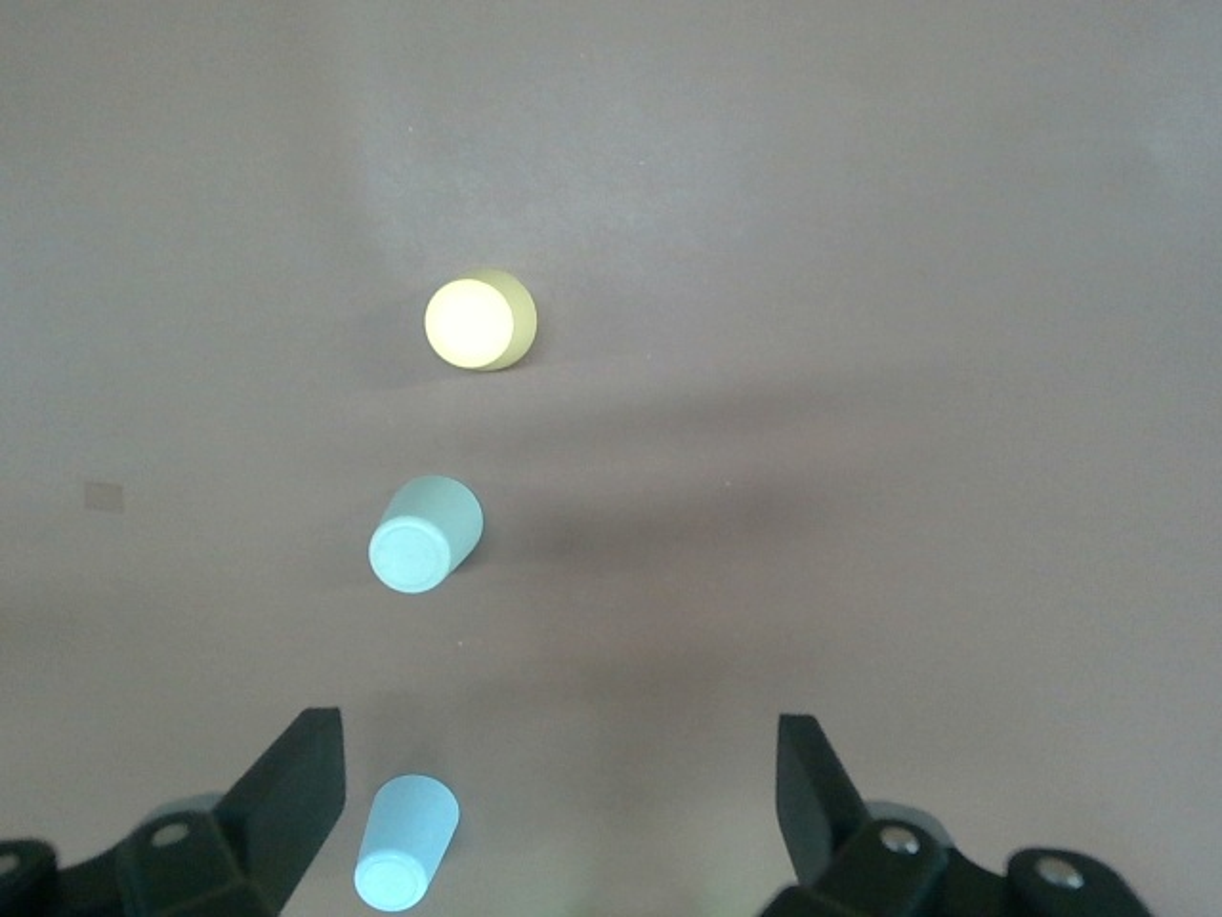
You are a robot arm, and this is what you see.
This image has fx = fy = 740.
1. Can I get the width of the light blue cup @ (430, 530)? Answer in inches.
about 2.6 inches
2. If I'm looking through this camera, how far away is the light blue cup @ (430, 530)? Answer in inches.
about 19.7 inches
